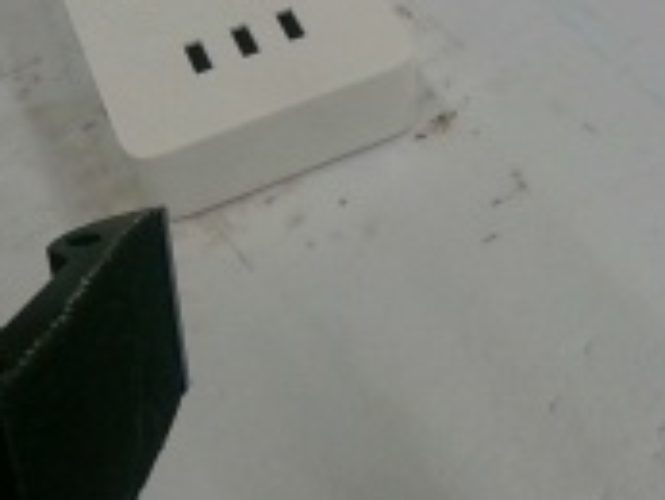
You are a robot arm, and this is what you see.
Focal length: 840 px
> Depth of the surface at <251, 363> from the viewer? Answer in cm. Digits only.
22.2
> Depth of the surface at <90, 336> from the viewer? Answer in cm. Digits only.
9.2
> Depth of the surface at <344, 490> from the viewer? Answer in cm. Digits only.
20.1
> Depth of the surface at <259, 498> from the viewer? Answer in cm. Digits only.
20.2
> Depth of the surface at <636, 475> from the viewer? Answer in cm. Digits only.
19.6
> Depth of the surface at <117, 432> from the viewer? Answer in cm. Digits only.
9.7
